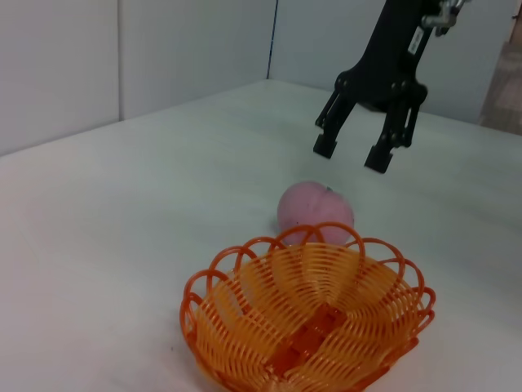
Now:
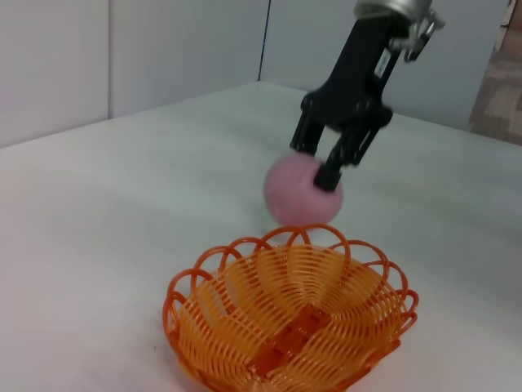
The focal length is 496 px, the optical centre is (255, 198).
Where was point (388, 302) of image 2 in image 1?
[405, 300]
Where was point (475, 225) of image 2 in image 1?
[490, 220]
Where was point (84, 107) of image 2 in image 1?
[95, 109]
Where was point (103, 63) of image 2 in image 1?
[114, 65]
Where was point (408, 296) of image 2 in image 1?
[424, 294]
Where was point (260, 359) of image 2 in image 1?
[277, 359]
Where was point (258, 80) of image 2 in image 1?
[267, 78]
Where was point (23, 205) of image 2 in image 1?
[38, 208]
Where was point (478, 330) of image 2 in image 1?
[496, 326]
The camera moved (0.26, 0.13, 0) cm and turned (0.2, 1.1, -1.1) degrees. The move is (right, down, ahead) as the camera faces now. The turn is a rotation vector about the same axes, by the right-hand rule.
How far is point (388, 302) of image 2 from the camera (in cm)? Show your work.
Same point in image 1: (405, 300)
Lens distortion: small
Corrected for the turn = (405, 300) rotated by (-0.2, -1.1, 1.1) degrees = (393, 304)
Disparity in x = 393 - 388 = 5 px, too small to triangulate
Depth ≈ 32.0 cm
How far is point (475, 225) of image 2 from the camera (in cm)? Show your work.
Same point in image 1: (490, 220)
Lens distortion: small
Corrected for the turn = (490, 220) rotated by (-0.2, -1.1, 1.1) degrees = (478, 226)
Disparity in x = 478 - 475 = 3 px, too small to triangulate
Depth ≈ 48.7 cm
